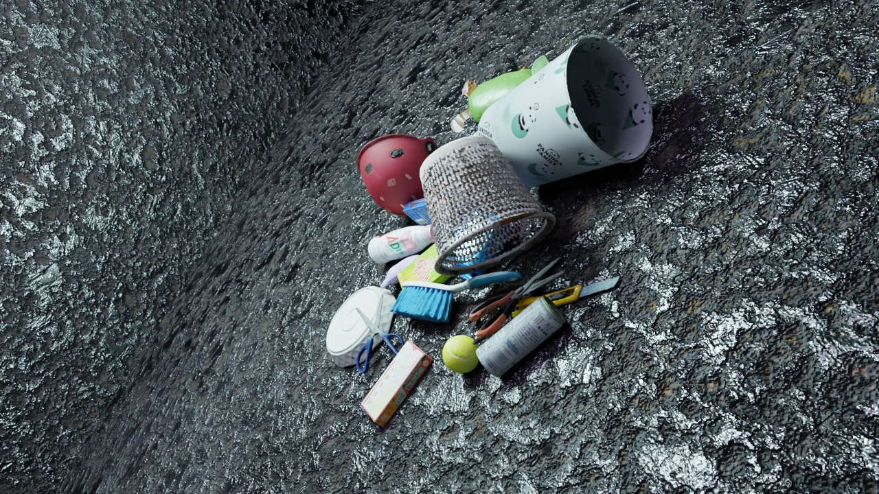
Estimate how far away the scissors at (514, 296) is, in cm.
109.3
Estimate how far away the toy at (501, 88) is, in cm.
137.6
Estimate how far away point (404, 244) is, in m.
1.447
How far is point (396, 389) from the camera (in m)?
1.190
